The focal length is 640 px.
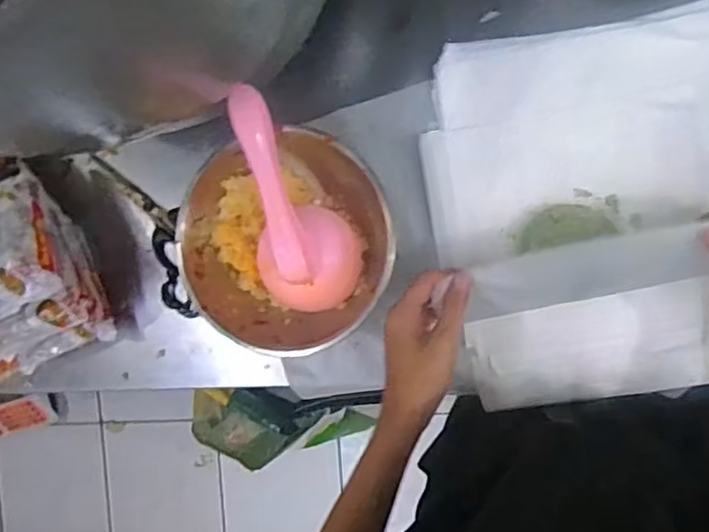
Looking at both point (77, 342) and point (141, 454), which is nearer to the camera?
point (77, 342)

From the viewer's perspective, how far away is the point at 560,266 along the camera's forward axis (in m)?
0.562

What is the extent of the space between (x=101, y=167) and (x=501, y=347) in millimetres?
441

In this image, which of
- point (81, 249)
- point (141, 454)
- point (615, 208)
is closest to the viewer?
point (615, 208)

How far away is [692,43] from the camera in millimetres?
541

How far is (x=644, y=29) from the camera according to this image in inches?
21.62

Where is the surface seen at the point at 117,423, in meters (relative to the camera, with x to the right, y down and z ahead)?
(-0.582, 0.394, 1.641)

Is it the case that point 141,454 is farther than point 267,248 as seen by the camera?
Yes

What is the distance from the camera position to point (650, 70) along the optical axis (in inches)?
21.68

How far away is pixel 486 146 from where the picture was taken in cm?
58.3

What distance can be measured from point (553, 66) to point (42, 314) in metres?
0.512

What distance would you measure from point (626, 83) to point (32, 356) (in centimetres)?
62.4

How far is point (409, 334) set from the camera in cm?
51.1

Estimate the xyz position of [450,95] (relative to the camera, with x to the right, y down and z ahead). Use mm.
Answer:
(89, -154, 583)

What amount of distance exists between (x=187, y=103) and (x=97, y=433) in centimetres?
133.1

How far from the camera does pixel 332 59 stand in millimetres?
629

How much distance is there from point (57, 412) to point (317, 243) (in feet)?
4.340

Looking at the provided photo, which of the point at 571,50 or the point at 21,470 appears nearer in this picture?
the point at 571,50

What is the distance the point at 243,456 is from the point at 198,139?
54.9 centimetres

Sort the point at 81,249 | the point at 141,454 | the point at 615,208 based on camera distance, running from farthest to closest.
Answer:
the point at 141,454, the point at 81,249, the point at 615,208

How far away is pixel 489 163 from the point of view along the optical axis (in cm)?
58.5

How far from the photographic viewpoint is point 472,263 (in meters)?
0.589

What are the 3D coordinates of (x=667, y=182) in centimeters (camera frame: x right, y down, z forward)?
(28.5, -7.5, 55.8)
